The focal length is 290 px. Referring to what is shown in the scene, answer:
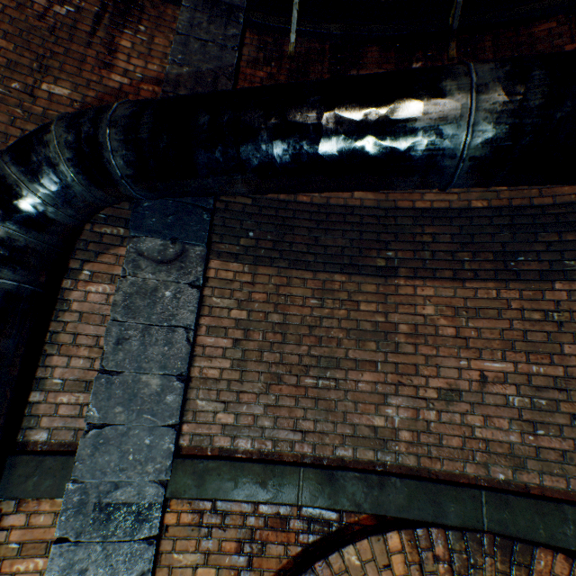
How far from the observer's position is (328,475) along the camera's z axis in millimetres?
2330

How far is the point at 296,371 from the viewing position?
2.63m

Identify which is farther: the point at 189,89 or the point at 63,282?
the point at 189,89

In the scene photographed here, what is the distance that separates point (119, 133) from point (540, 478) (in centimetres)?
386

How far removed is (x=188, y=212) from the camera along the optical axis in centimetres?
267

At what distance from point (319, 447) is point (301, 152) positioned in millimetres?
2310

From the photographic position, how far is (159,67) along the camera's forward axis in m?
3.15

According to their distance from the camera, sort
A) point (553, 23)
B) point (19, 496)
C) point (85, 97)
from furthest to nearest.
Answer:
point (553, 23) → point (85, 97) → point (19, 496)

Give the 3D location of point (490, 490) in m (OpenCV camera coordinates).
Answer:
(1.54, 1.55, 2.20)

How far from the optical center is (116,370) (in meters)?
2.27

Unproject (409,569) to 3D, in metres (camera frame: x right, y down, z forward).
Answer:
(0.90, 2.08, 2.13)

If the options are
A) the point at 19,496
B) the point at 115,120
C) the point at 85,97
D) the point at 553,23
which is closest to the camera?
the point at 115,120

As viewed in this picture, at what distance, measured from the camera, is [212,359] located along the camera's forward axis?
260 centimetres

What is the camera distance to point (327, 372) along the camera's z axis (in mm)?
2629

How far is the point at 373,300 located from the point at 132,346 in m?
2.15

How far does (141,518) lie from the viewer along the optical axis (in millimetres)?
2092

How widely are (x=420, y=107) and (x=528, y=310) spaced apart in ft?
7.05

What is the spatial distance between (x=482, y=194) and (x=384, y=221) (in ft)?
3.23

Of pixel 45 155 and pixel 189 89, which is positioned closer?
pixel 45 155

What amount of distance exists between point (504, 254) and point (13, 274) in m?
3.93

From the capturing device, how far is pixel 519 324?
2.52m

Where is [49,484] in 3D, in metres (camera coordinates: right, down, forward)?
(-1.73, 1.43, 2.09)
